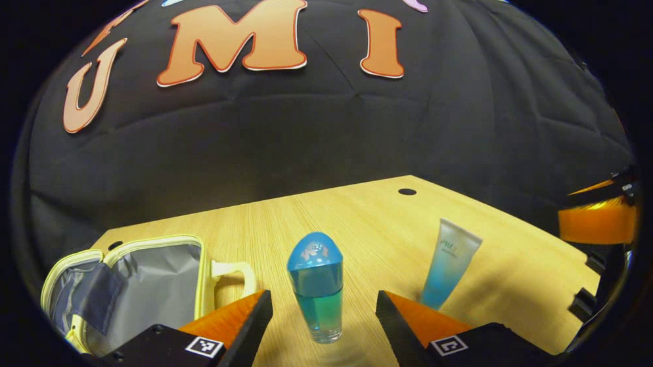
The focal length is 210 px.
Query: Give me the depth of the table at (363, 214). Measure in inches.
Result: 18.4 inches.
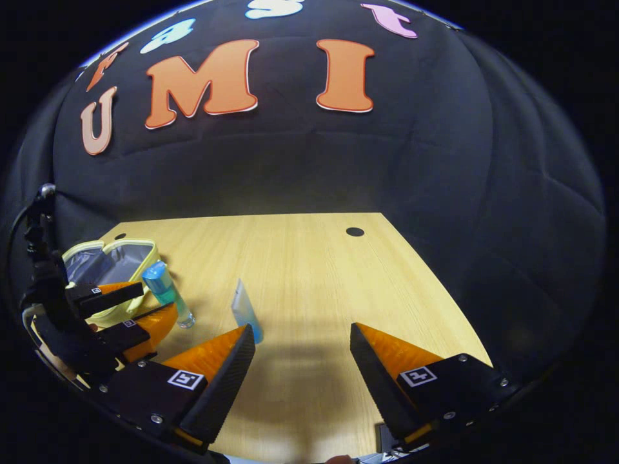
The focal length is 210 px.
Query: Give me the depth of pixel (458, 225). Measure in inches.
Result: 22.0 inches.
